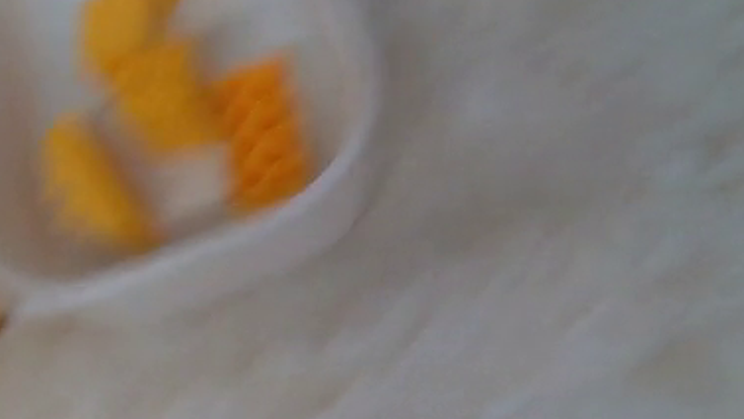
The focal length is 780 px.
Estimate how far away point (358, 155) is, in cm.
26.1
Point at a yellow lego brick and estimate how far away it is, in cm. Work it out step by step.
Pixel: (103, 210)
Opposite edges: (58, 216), (121, 172)
Size in pixels = sqrt((121 - 58)**2 + (216 - 172)**2) = 77 px
Physical size ~ 3.2 cm
Depth = focal length * physical size / size in pixels = 780 * 3.2 / 77 = 32.4 cm
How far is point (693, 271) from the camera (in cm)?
28.6
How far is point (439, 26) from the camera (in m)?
0.348
